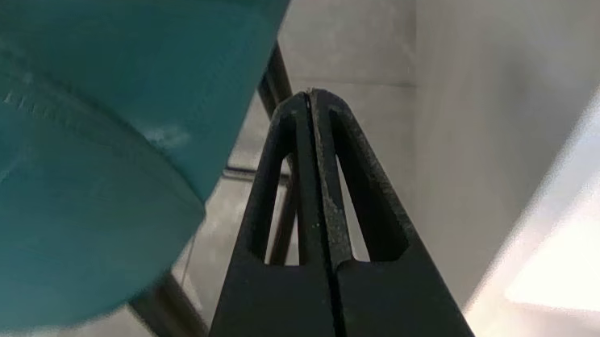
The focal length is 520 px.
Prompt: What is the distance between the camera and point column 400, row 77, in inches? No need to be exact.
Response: Looks like 42 in.

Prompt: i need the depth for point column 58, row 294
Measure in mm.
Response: 227 mm from the camera.

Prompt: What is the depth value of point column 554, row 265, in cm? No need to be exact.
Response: Depth: 37 cm.

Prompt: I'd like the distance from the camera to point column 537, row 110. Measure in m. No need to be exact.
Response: Around 0.22 m.

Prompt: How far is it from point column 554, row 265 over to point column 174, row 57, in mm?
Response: My estimate is 286 mm.

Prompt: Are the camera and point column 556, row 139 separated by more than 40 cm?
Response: no

